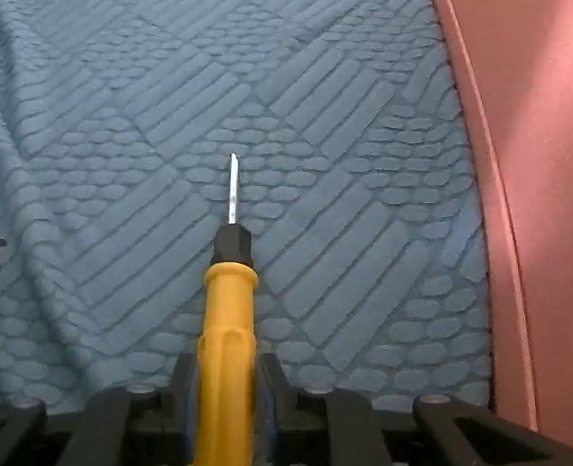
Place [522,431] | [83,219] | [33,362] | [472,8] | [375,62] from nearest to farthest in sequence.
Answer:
[522,431]
[33,362]
[83,219]
[472,8]
[375,62]

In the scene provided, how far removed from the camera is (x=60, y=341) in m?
0.187

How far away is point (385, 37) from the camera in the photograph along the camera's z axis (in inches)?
11.94

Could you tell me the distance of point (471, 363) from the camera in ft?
0.602

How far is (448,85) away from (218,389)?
0.714 feet

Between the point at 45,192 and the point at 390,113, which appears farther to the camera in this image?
the point at 390,113

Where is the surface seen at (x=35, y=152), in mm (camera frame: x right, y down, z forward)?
(-128, -42, 249)

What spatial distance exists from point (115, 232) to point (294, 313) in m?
0.086

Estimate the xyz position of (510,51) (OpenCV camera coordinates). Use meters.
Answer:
(0.095, -0.075, 0.200)

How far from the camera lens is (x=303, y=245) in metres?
0.218

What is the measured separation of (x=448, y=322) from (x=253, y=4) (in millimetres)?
239

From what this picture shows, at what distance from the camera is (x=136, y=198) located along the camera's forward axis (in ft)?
0.763

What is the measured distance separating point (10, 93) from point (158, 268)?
156 mm

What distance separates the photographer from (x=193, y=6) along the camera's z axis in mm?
326

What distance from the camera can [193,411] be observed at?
0.102 m

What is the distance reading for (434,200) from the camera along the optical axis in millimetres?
231

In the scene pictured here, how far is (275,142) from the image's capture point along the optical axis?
0.829ft

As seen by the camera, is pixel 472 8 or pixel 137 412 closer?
pixel 137 412

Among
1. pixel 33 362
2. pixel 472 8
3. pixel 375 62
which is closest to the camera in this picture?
pixel 33 362

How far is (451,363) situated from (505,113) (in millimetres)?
102

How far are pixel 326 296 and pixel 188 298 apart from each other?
0.174 ft

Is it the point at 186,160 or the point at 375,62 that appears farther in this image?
the point at 375,62

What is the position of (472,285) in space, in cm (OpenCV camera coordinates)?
(7.4, 2.0, 20.3)
